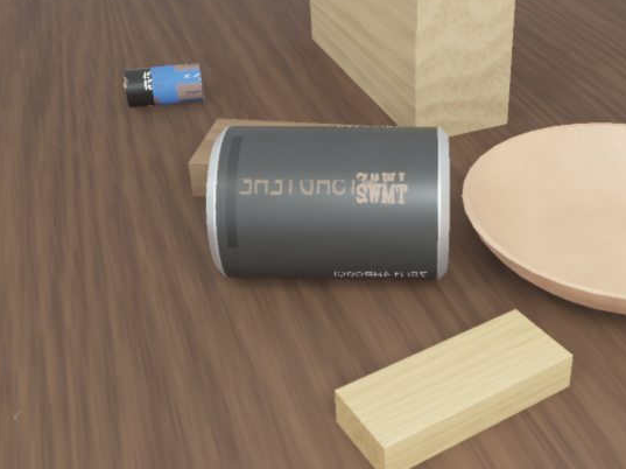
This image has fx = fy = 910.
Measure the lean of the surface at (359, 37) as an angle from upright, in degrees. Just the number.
0

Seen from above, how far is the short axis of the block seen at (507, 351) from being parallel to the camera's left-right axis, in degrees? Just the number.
63

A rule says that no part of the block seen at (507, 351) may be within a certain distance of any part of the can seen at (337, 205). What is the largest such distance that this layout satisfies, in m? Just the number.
0.037

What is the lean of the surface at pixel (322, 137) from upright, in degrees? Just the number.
88

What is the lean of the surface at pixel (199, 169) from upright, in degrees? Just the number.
1

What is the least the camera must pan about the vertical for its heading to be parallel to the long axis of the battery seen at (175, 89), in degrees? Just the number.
85

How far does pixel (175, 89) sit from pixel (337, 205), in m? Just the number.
0.249

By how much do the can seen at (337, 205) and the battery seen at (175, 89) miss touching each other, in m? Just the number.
0.156

